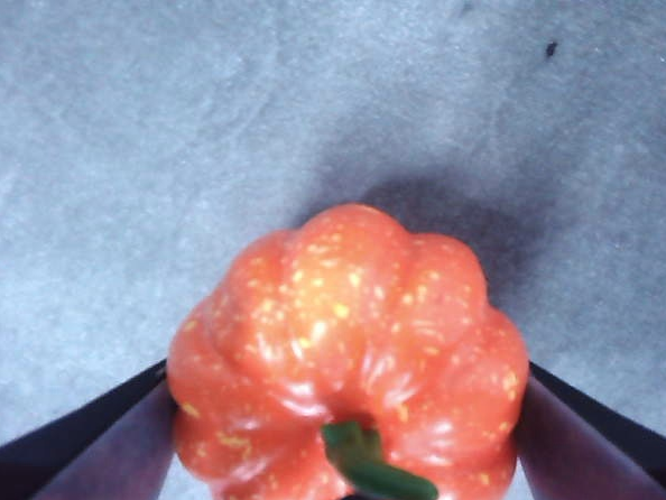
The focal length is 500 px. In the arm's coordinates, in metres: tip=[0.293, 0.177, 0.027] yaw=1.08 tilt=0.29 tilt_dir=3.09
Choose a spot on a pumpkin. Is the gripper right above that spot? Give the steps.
Pumpkin: pixel (349, 325)
Going straight down, the gripper lands at: (346, 365)
Gap right in the picture ≈ 0.005 m
Gap up in the picture ≈ 0.020 m
Picture right, in the arm's axes = (cos(yaw), sin(yaw)) = (cos(1.08), sin(1.08)) = (0.471, 0.882)
Picture up, in the arm's axes = (-sin(yaw), cos(yaw)) = (-0.882, 0.471)
Move = gap right · picture right + gap up · picture up = 0.005 · (0.471, 0.882) + 0.020 · (-0.882, 0.471) = (-0.015, 0.014) m
Goal = tip + move = (0.293, 0.177) + (-0.015, 0.014) = (0.278, 0.191) m
Distance to move = √((-0.015)² + 0.014²) = 0.021 m
Lined up (within 0.02 m)? 0.021 ≥ 0.02, so no
